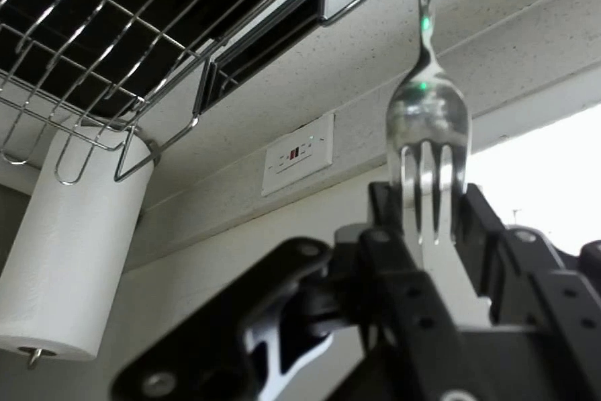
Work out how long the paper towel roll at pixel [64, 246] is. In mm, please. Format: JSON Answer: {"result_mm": 266}
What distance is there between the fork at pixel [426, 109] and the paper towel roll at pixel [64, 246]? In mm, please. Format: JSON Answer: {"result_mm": 555}
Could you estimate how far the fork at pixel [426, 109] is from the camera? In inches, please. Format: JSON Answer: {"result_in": 6.0}
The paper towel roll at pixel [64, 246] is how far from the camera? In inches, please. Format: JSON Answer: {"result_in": 22.6}
